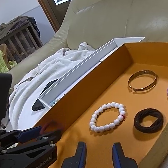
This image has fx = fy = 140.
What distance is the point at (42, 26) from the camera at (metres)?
~2.591 metres.
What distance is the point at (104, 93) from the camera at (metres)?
~0.316 metres.
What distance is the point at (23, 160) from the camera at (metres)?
~0.111 metres.
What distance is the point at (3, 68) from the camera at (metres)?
~1.516 metres.
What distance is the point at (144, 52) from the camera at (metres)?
~0.311 metres.
